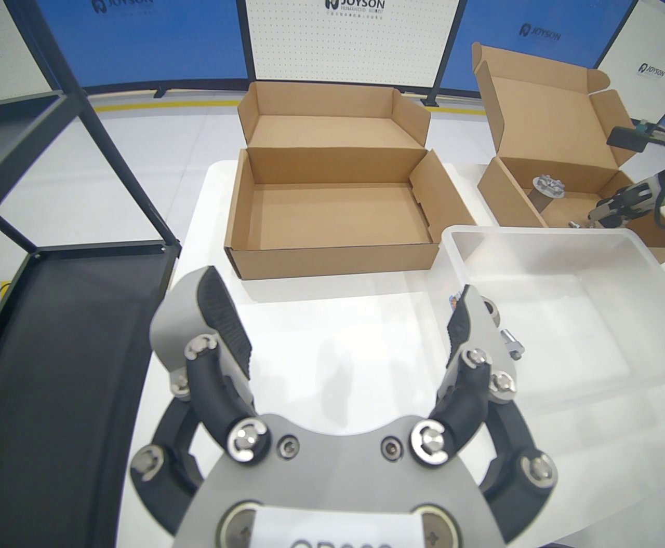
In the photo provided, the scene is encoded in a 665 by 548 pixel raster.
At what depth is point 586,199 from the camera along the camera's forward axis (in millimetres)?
493

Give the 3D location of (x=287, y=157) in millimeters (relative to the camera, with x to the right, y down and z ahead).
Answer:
(-65, -192, 403)

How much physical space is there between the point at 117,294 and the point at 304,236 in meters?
0.36

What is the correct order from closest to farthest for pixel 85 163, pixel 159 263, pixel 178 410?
pixel 178 410
pixel 159 263
pixel 85 163

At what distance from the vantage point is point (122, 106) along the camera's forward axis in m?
1.50

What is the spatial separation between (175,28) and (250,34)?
0.43 metres

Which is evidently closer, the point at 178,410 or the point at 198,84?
the point at 178,410

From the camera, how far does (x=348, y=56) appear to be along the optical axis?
5.129 ft

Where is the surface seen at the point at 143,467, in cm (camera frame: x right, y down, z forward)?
(-5.2, 5.4, 6.5)

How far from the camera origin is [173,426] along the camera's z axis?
76 mm

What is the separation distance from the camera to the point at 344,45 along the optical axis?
59.40 inches

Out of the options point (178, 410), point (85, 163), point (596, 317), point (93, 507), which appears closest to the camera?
point (178, 410)

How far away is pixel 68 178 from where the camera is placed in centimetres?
112.2

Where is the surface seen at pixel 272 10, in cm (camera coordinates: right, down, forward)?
(-31.5, -153.3, 133.1)

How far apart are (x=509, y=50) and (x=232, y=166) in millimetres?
2276

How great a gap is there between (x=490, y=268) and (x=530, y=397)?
171 millimetres

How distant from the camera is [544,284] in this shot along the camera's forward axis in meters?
0.37

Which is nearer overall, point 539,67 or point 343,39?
point 539,67

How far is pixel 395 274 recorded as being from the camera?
0.35 m

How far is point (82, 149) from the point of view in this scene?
1.25m

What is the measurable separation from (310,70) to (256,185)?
66.18 inches

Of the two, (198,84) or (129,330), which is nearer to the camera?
(129,330)

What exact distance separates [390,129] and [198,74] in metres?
1.74
